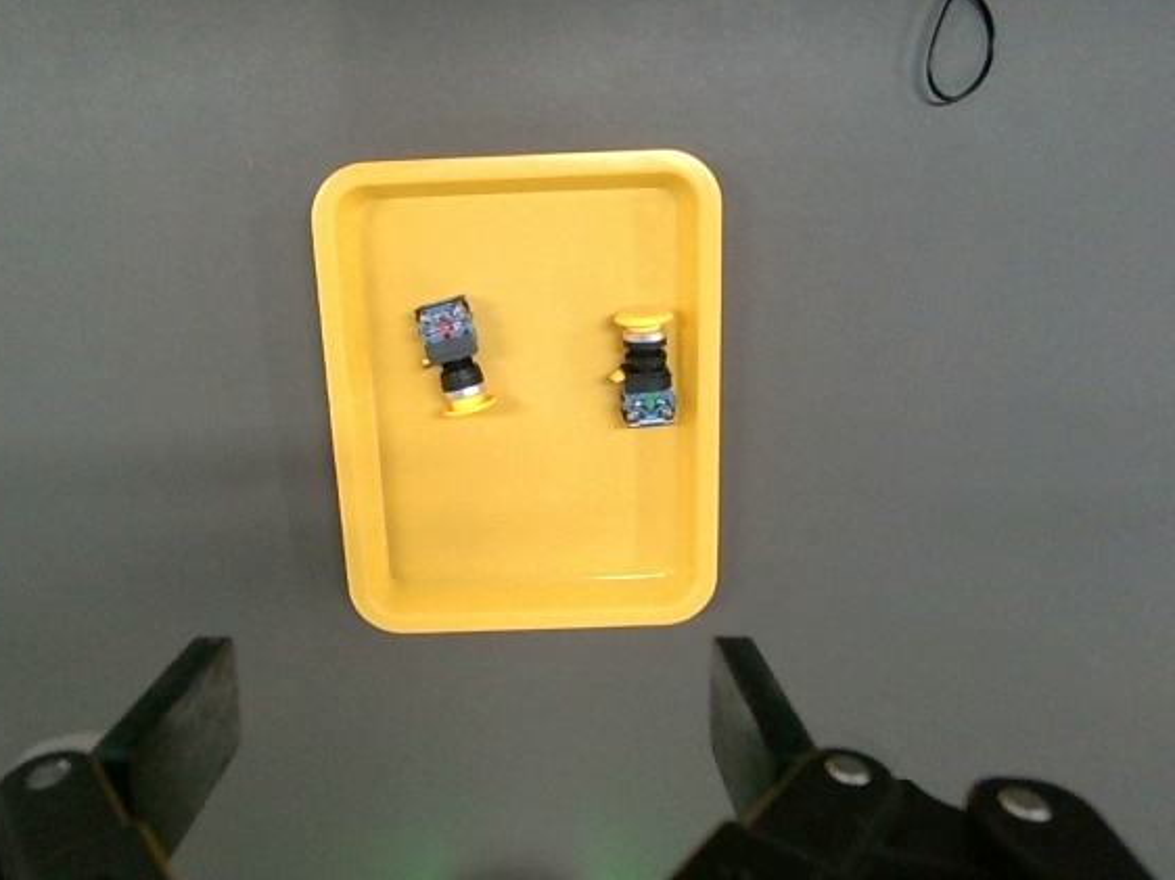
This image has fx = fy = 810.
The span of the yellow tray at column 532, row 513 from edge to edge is 26.2 centimeters.
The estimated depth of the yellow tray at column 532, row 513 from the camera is 59.7 centimeters.
